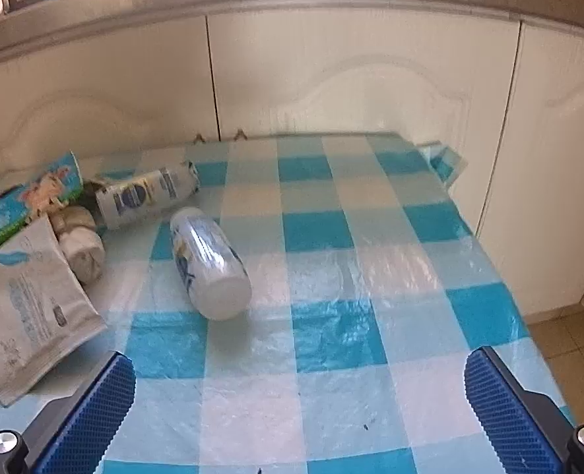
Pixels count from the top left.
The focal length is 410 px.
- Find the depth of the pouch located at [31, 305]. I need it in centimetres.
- The pouch located at [31, 305] has a depth from the camera of 24 centimetres.
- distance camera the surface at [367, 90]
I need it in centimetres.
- The surface at [367, 90] is at a depth of 48 centimetres.
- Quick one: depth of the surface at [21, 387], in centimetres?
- The camera is separated from the surface at [21, 387] by 21 centimetres.
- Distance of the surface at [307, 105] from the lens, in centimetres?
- The camera sees the surface at [307, 105] at a depth of 49 centimetres.
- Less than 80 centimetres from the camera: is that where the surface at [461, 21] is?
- yep
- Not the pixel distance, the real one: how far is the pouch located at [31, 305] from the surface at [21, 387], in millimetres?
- Going straight from the pouch located at [31, 305] to the surface at [21, 387] covers 60 millimetres.
